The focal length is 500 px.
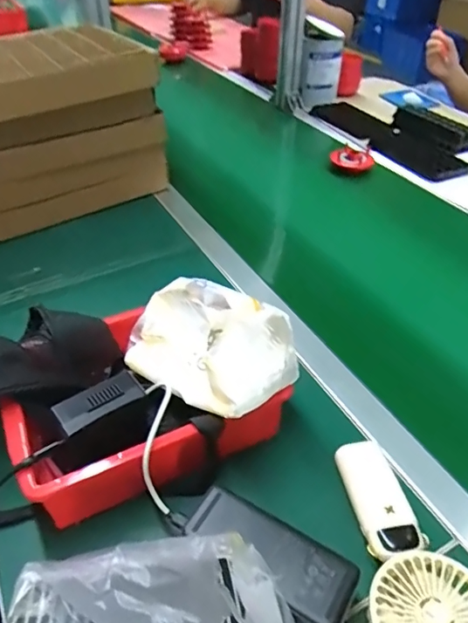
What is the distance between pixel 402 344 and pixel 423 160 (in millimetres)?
643

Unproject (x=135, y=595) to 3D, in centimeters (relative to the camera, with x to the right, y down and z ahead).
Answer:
(-6.6, 19.2, 33.6)

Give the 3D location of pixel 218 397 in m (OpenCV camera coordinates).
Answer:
(-0.013, 0.072, 0.416)

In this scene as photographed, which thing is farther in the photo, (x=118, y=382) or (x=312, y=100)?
(x=312, y=100)

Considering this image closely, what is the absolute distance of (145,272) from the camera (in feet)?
2.404

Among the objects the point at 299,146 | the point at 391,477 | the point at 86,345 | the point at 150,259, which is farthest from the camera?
the point at 299,146

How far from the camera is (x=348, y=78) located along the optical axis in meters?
1.363

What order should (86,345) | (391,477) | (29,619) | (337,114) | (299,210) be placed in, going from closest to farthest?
(29,619), (391,477), (86,345), (337,114), (299,210)

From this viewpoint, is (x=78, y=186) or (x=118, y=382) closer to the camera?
(x=118, y=382)

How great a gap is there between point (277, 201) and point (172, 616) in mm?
1343

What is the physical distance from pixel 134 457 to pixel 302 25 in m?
1.220

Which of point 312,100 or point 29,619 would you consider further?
point 312,100

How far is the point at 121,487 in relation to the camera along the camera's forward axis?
1.369ft

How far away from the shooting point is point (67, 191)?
0.796 meters

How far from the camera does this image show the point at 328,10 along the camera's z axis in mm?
1772

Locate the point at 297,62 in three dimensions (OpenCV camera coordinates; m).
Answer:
(0.165, -0.649, 1.292)

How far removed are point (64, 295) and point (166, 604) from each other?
457 millimetres

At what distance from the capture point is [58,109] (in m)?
0.733

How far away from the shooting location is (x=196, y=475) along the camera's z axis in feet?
1.465

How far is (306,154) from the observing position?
139.1 cm

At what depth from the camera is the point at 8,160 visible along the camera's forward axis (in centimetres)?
69.7

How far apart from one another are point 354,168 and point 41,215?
1.992 feet

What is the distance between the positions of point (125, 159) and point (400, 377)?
1.117m
